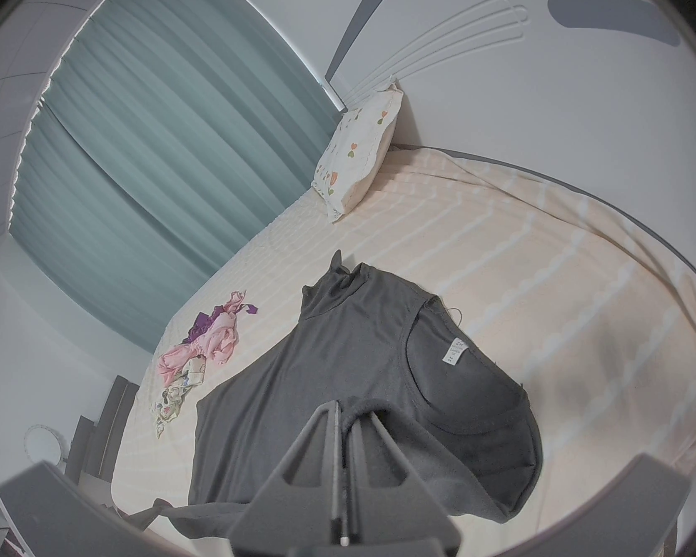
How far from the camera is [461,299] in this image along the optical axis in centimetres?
26.8

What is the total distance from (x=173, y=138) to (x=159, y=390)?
1.552m

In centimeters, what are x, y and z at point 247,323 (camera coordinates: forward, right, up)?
(56.8, -28.5, -12.6)

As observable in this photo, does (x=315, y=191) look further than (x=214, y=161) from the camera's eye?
No

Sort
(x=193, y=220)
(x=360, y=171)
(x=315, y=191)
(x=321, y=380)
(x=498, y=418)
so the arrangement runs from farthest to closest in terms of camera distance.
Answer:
(x=193, y=220)
(x=315, y=191)
(x=360, y=171)
(x=321, y=380)
(x=498, y=418)

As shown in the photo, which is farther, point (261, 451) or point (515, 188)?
point (515, 188)

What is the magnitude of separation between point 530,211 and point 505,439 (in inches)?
12.37

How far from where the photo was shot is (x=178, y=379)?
0.524 meters

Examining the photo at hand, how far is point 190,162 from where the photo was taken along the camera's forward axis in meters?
1.195

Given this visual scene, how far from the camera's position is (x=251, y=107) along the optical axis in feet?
3.696

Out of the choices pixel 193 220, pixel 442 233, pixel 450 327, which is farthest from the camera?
pixel 193 220

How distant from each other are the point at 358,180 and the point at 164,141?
59.95 inches

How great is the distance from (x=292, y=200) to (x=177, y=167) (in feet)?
2.939

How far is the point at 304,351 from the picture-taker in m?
0.360

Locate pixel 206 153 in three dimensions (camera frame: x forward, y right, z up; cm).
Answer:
(119.9, -95.7, 87.7)

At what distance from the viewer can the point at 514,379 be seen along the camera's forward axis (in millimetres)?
171

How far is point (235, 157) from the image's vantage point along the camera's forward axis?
1.279m

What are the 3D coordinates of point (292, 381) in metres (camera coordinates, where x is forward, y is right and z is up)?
(0.332, -0.093, -0.172)

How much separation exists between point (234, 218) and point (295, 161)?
24.77 inches

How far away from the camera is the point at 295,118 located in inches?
49.41

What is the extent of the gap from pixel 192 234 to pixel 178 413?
4.716 feet

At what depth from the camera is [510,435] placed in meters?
0.136

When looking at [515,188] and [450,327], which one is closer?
[450,327]
